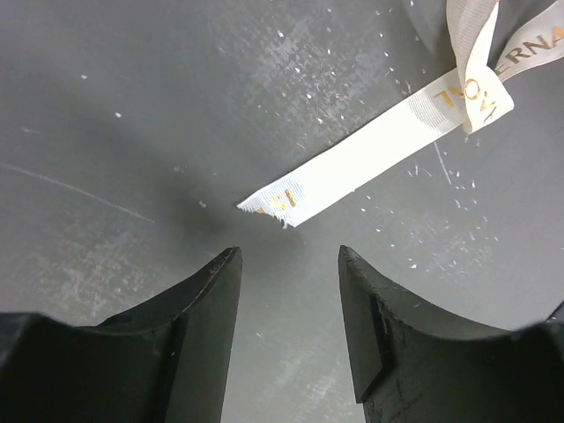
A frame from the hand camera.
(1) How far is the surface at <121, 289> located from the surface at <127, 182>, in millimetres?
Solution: Approx. 48mm.
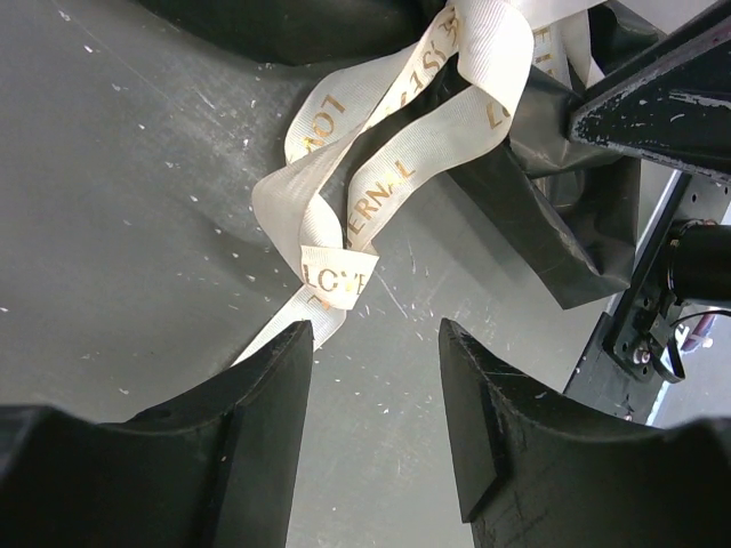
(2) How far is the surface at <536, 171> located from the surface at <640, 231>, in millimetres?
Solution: Approx. 207mm.
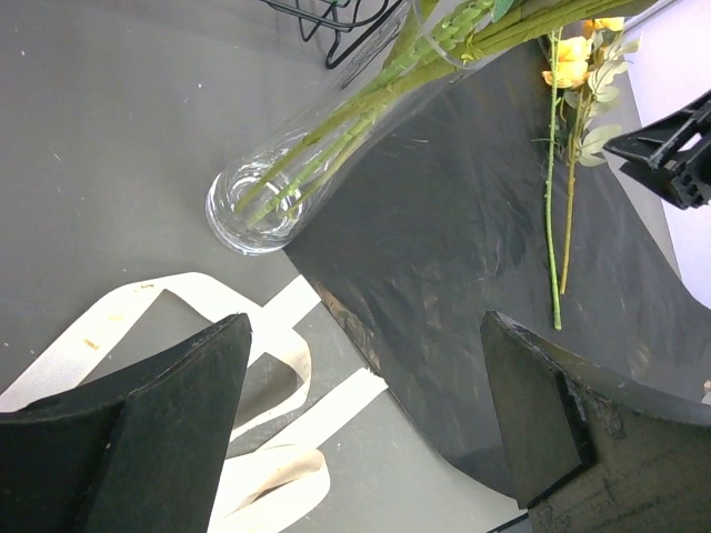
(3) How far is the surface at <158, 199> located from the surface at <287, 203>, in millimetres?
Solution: Approx. 91mm.
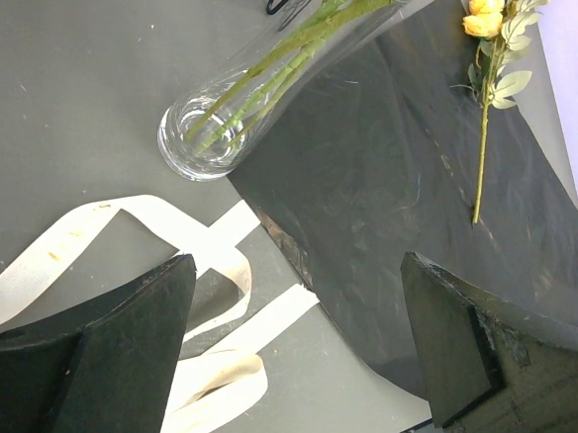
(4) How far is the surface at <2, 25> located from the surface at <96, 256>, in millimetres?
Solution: Approx. 168mm.
